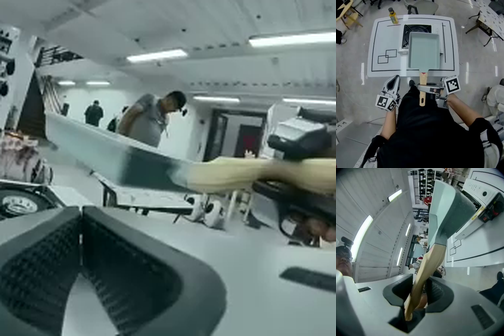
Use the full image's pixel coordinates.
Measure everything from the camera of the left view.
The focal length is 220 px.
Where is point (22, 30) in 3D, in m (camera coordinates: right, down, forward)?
(-2.533, -2.467, 2.882)

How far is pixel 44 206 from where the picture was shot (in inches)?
15.94

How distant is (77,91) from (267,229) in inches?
191.50

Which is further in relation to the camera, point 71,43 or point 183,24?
point 71,43

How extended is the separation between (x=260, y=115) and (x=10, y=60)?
16.908 feet

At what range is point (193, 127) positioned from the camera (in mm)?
4886

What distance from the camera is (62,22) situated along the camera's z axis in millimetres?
2811

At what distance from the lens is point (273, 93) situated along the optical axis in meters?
4.663

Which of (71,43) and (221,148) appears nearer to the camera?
(71,43)

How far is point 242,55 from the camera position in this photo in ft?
10.901

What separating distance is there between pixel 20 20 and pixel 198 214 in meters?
4.626

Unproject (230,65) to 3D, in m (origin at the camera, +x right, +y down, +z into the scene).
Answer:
(1.249, -1.785, 3.988)

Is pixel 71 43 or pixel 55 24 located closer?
pixel 55 24

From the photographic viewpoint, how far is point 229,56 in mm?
3434

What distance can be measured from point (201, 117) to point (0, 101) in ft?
13.481

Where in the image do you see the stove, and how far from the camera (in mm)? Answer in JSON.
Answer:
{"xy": [2, 199], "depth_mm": 339}

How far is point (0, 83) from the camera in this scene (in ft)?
8.557

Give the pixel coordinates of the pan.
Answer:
(115,152)

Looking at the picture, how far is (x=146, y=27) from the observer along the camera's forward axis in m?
3.071
